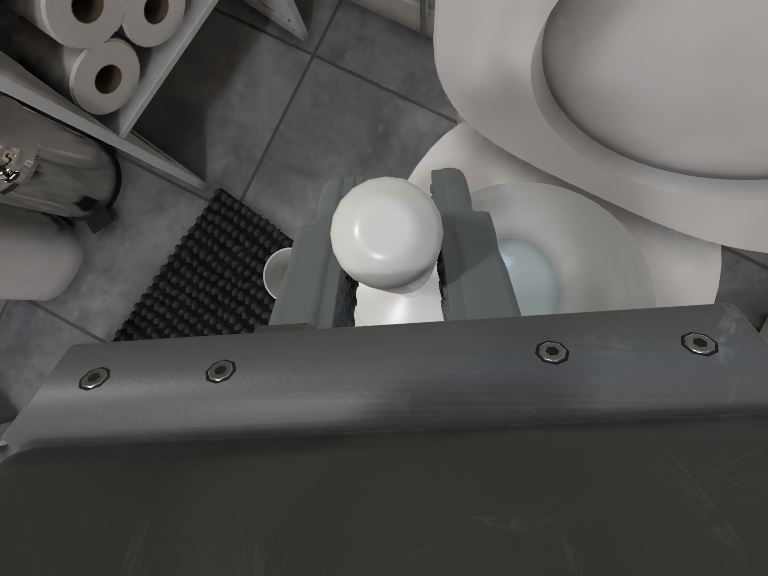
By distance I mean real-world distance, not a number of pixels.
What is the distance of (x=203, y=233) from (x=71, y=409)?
3.105 ft

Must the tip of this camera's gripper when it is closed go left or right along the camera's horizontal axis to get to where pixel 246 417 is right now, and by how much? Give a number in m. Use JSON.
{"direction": "left", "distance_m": 0.023}

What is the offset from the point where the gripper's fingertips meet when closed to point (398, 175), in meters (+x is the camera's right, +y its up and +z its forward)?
(0.024, 0.188, 0.770)

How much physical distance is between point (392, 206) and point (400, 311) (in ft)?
0.811

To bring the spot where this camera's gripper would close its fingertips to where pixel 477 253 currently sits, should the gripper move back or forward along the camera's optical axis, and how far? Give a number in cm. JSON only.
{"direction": "back", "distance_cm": 4.7}

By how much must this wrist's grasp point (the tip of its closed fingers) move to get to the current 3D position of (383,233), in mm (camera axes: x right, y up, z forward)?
(-4, -19, -65)

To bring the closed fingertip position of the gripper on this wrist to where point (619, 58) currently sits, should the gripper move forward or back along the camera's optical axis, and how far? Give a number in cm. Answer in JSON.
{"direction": "forward", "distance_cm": 16.4}

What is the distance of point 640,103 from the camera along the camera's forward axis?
1.174 feet

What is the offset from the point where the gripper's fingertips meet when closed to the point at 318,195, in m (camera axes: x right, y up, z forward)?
(-0.132, 0.152, 0.783)

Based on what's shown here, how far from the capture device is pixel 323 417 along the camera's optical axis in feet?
0.217

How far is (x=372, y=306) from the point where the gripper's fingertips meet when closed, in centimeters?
18.9

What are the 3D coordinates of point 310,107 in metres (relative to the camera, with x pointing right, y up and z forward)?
(-0.145, 0.356, 0.949)

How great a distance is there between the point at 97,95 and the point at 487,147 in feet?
1.680

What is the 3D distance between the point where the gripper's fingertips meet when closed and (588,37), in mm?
249

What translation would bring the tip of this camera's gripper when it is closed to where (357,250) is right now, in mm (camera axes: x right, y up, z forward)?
(-9, -22, -64)

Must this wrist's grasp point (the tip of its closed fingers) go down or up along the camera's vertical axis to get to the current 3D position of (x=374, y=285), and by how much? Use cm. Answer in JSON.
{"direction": "down", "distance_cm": 2.9}

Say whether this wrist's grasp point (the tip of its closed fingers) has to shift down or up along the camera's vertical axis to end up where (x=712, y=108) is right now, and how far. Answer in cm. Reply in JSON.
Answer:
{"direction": "up", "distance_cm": 9.3}

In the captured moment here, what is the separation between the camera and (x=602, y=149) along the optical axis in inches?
17.02

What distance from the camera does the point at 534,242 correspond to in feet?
2.254

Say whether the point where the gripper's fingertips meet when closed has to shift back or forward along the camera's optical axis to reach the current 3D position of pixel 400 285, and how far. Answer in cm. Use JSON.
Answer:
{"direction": "back", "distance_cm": 6.1}
